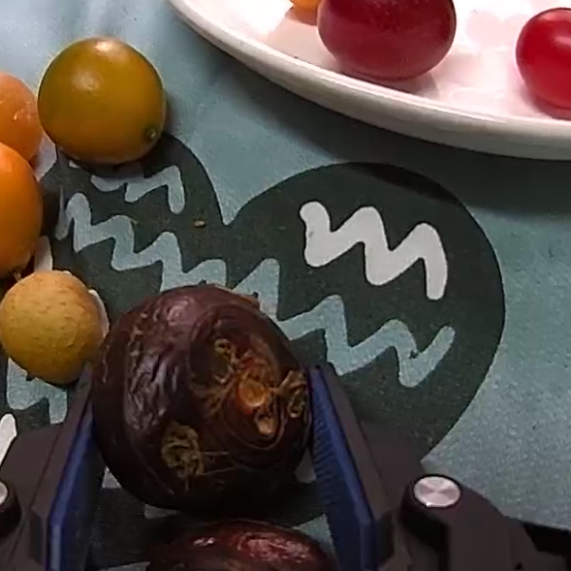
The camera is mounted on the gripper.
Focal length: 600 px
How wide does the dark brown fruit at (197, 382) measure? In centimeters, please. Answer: 4.0 cm
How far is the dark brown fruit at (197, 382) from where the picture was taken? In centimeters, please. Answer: 10.1 cm
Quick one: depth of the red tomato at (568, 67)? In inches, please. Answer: 5.4 in
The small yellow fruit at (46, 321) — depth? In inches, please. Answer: 5.2 in
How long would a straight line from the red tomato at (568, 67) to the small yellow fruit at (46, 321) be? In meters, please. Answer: 0.150 m
